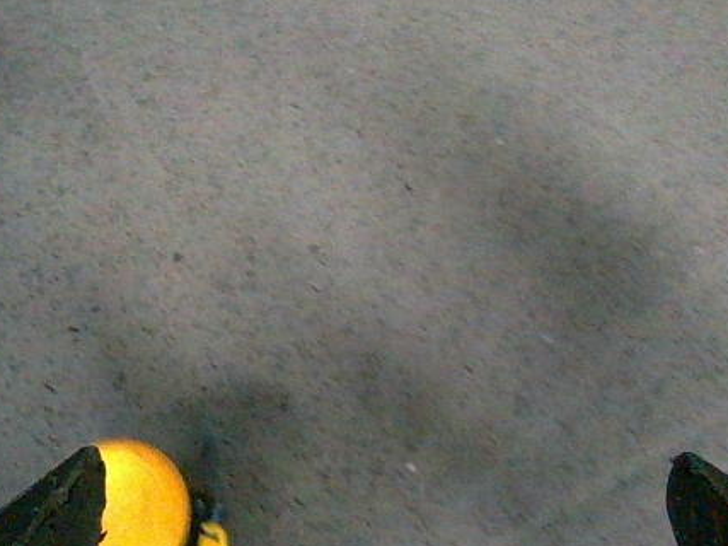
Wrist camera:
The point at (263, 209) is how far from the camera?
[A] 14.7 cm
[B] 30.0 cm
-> B
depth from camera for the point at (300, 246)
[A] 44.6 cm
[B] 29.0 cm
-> B
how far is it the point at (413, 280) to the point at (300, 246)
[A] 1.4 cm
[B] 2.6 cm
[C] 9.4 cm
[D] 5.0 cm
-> D
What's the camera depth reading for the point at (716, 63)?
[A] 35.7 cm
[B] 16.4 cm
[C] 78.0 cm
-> A
